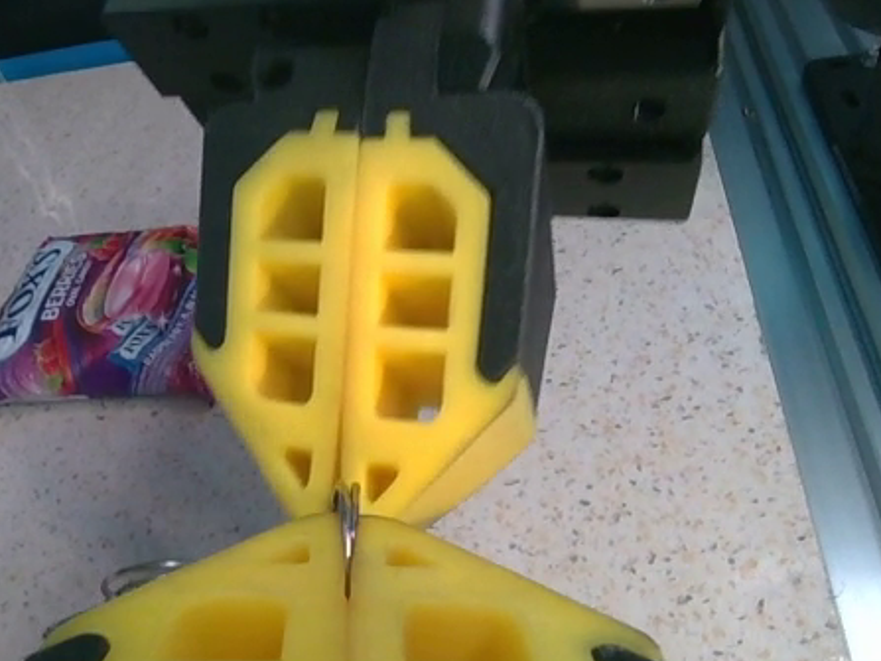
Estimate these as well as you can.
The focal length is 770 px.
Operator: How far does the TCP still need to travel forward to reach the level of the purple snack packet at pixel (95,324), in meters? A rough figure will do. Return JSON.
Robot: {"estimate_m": 0.28}
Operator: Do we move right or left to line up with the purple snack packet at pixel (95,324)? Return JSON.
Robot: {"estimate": "left"}
